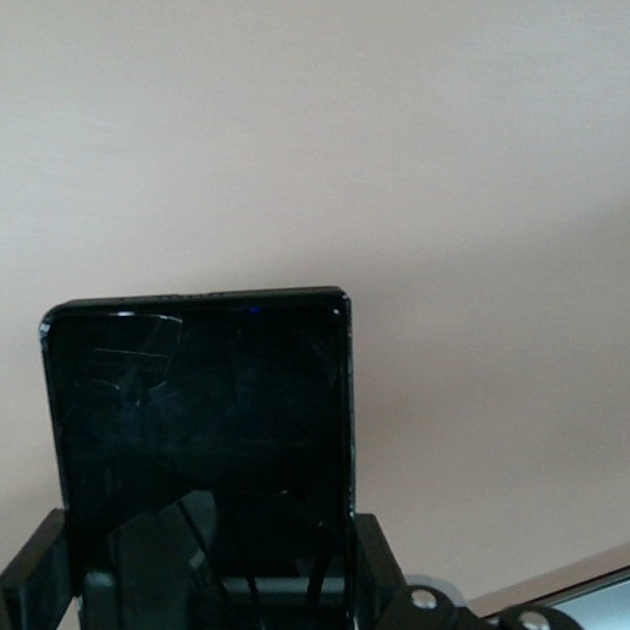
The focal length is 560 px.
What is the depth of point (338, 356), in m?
0.126
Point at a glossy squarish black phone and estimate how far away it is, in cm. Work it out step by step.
Location: (203, 408)
Endpoints: (63, 481), (353, 474)
Span in the image = √((353 − 63)² + (481 − 474)²) = 290 px
Physical span ≈ 7.0 cm
Distance from the camera = focal length × physical span / span in the image = 560 × 7.0 / 290 = 13.5 cm
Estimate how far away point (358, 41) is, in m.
0.297
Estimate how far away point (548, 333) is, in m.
0.338
